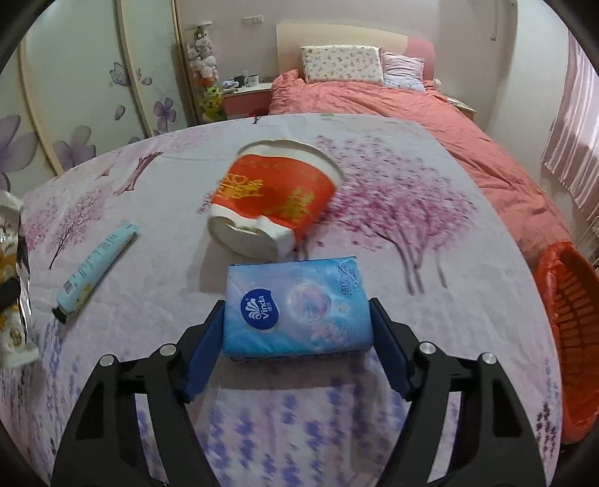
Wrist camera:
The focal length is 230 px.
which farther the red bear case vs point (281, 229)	not in the image
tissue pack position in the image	(296, 303)
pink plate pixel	no pink plate visible
